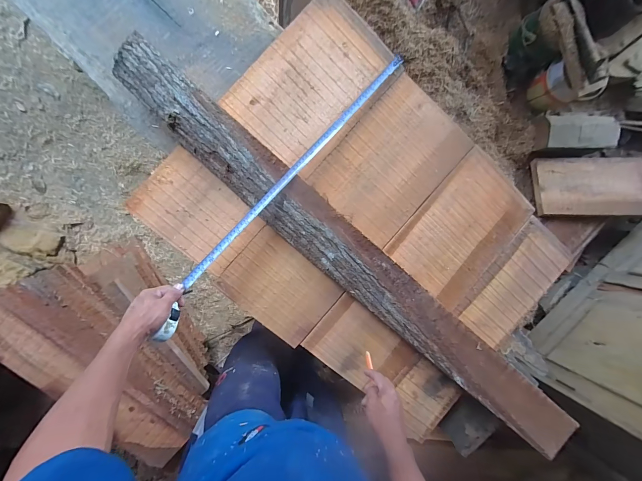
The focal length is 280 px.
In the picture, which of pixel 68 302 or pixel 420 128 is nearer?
pixel 420 128

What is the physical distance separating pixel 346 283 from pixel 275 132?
0.372m

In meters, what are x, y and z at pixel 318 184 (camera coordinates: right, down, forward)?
(-0.006, -0.125, 0.641)

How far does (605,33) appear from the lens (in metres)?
1.029

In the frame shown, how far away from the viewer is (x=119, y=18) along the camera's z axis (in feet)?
1.973

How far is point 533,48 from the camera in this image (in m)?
1.015

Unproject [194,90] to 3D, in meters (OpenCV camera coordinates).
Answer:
(-0.249, -0.297, 0.562)

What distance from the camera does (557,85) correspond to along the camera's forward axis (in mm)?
1063

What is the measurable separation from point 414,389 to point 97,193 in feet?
4.129

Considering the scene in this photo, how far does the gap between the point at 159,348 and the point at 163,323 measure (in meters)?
0.595

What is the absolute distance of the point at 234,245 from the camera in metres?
0.631

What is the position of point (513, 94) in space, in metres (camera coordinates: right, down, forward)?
(0.755, -0.572, 1.117)

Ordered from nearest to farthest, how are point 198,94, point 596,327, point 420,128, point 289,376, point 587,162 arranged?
point 198,94, point 420,128, point 289,376, point 596,327, point 587,162

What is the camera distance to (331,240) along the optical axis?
0.627 metres

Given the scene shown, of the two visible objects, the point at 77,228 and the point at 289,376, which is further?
the point at 77,228

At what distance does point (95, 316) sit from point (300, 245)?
2.276 ft

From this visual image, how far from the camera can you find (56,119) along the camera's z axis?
40.73 inches

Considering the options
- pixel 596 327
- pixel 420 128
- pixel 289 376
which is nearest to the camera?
pixel 420 128

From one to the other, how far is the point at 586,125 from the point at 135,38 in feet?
4.919

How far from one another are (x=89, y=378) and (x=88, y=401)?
3.0 centimetres

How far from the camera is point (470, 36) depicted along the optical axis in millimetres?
1041

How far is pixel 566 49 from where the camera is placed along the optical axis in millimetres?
945

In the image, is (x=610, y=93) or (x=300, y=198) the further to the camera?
(x=610, y=93)
